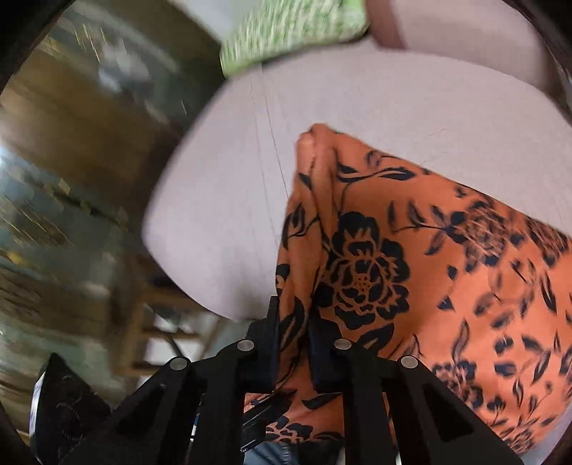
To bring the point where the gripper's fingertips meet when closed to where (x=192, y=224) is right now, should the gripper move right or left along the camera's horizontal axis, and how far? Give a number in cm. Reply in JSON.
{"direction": "left", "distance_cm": 23.2}

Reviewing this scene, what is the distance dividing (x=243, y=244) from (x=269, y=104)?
1.225 feet

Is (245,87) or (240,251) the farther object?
(245,87)

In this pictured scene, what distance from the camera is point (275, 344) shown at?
0.275 feet

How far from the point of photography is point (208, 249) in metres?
0.428

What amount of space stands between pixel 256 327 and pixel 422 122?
377 mm

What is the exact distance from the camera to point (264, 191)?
38.6 cm

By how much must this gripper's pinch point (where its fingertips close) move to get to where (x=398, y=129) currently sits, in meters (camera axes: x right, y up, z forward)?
(0.176, 0.223, 0.163)

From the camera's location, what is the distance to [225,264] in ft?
1.273

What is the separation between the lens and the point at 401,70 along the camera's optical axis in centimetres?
32.2

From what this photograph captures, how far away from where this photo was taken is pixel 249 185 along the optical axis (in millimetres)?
415

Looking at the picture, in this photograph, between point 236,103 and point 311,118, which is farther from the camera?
point 236,103

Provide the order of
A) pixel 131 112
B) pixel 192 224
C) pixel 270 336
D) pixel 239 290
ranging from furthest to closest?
pixel 131 112, pixel 192 224, pixel 239 290, pixel 270 336

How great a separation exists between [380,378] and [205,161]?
2.035ft

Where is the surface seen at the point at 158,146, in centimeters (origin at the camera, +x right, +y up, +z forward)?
(-64.4, 47.9, 87.1)

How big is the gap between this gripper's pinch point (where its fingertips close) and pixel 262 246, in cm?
22.9

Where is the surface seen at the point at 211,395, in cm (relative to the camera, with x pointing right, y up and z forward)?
(-2.4, -4.6, 5.2)

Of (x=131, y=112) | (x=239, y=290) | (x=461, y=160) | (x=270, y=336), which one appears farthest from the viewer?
(x=131, y=112)

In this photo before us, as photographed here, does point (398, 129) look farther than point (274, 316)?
Yes

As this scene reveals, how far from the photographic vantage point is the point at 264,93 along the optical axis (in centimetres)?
51.6

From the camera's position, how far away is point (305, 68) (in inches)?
18.45

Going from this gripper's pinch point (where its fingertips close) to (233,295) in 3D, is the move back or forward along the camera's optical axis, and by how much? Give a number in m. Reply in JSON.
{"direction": "forward", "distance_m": 0.230}

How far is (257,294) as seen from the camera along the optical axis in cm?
33.5

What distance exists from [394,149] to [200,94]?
115.1 centimetres

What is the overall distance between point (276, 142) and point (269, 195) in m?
0.126

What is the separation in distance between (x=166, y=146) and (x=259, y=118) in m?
0.715

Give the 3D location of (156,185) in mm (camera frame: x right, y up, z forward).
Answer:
(-654, 291, 918)
